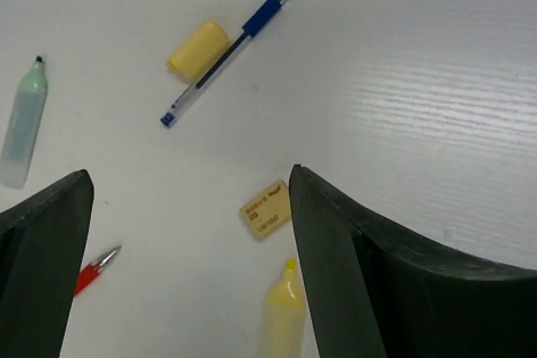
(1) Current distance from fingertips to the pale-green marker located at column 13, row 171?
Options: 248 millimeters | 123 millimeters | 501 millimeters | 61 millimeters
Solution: 248 millimeters
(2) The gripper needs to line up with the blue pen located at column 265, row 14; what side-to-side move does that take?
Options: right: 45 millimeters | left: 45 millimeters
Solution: right: 45 millimeters
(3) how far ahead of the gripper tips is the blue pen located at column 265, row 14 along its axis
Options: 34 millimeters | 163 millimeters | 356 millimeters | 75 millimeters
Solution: 163 millimeters
